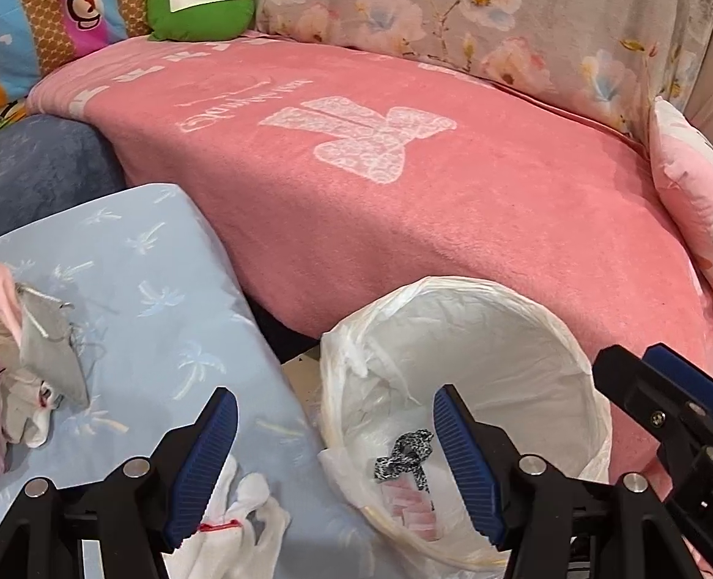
Query: Is the green round cushion seen at <200, 0> further back in the scene than the pink blanket seen at <389, 189>?
Result: yes
Query: How much distance separates the camera from point <470, 464>?
Result: 8.5 cm
Query: What's the camera depth reading for point <217, 283>?
Result: 32.4 cm
Query: Does the camera see point <229, 538> from a shorter distance than point <70, 413>?
Result: yes
Query: Report the depth value at point <559, 349>.
Result: 31.5 cm
Query: I want the one farther from the camera, point <240, 293> or point <487, 569>.
Result: point <240, 293>
